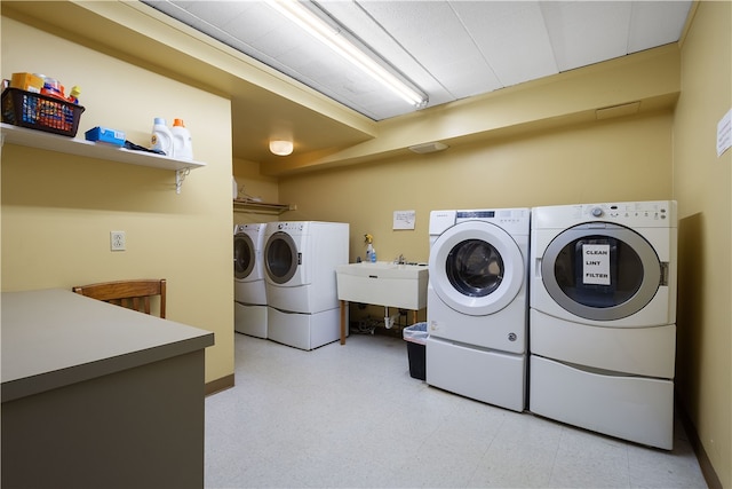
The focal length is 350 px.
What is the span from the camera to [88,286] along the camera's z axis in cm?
179

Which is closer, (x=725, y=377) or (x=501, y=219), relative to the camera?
(x=725, y=377)

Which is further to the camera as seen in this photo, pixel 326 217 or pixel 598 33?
pixel 326 217

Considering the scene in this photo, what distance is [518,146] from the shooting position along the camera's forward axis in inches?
118

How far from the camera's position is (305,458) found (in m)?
1.71

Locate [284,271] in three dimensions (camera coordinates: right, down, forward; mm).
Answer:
(-843, 283, 3561)

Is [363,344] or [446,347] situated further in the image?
[363,344]

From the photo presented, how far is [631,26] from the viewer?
1.93m

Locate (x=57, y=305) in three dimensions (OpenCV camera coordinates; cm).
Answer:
(-113, 22, 127)

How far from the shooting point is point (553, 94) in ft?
8.29

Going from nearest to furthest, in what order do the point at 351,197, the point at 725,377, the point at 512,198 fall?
1. the point at 725,377
2. the point at 512,198
3. the point at 351,197

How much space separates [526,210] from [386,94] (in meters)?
1.47

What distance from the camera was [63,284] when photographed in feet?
5.81

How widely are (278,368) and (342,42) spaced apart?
244 centimetres

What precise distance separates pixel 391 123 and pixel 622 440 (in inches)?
116

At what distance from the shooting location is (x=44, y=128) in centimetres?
148

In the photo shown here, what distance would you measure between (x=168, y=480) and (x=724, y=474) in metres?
1.96

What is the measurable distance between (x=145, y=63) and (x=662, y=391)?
3342 mm

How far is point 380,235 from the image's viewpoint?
3.89 meters

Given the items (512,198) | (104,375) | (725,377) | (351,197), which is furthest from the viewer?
(351,197)

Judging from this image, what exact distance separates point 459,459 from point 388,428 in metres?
0.43

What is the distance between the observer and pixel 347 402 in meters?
2.28

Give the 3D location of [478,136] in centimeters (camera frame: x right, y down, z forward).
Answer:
(98, -93, 300)
